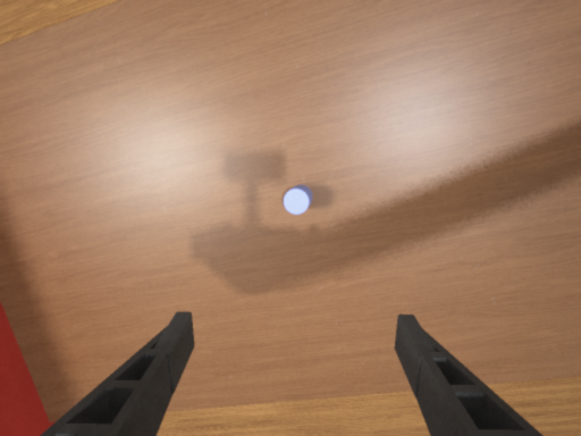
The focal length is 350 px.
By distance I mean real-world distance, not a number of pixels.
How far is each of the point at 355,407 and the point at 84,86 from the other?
1494 mm

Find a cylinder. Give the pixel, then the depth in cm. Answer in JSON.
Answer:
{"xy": [297, 199], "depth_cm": 39.8}

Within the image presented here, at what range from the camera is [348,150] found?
1.366 ft

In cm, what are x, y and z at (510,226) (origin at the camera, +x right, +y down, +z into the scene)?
(25.7, 1.0, 40.5)

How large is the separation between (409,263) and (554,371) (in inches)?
8.89

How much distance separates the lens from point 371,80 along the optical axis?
39.6 centimetres

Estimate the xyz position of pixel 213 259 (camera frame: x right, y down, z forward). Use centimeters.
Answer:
(-10.6, 5.7, 47.7)

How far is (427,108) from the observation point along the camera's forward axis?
392mm

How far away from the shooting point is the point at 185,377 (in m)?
0.53

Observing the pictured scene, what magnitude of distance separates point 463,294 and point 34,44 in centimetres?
63.8

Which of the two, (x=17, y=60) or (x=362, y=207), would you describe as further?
(x=17, y=60)

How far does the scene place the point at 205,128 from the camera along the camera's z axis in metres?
0.44

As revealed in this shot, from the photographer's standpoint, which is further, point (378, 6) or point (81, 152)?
point (81, 152)

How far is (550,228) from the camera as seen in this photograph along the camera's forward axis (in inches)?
15.67

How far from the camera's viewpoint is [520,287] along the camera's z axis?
418 millimetres

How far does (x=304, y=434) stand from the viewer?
5.007 feet

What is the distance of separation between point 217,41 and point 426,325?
17.27 inches
